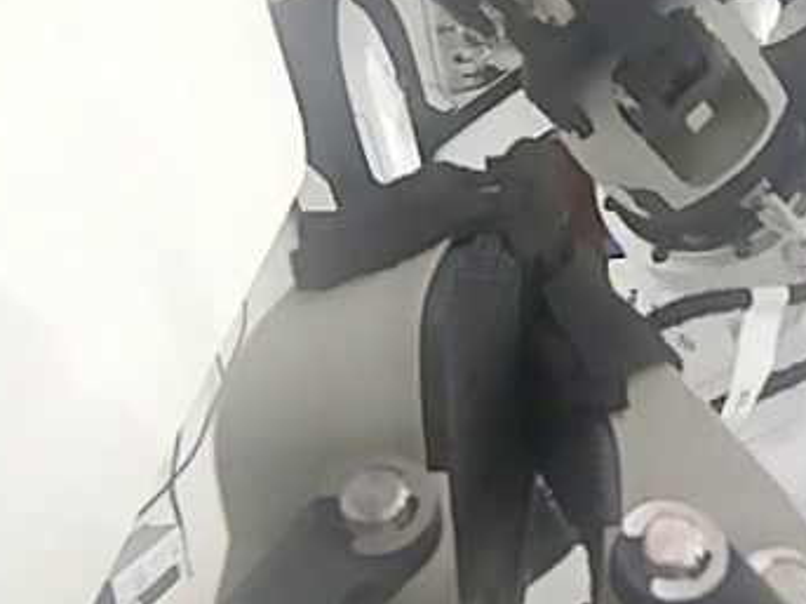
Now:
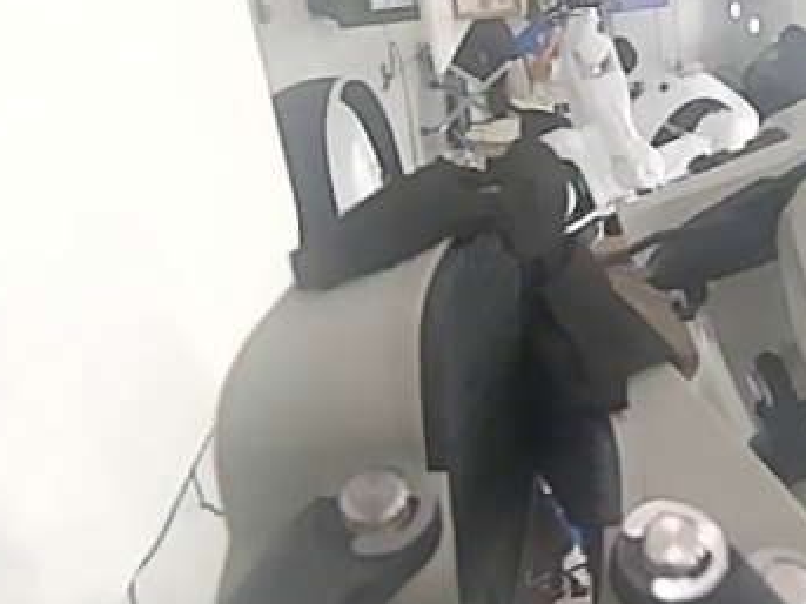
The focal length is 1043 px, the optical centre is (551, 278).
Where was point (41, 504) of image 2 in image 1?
[50, 420]
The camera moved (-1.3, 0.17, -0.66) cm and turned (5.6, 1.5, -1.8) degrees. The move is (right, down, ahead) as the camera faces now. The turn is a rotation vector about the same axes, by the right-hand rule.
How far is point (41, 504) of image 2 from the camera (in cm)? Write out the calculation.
In image 1: (50, 420)
Lens distortion: small
With the camera's turn undone = (50, 420) rotated by (-5.6, -1.5, 1.8) degrees = (1, 511)
Disparity in x = 1 − 41 = -40 px
Pixels from centre = 1 − 551 = -550 px
Depth = (focal length × move right − pixels from centre × move ahead) / disparity = (1043 × (-1.3) − (-550) × (-0.66)) / (-40) = (-1355.9 − 363) / (-40) = -1718.9 / (-40) = 43.0 cm
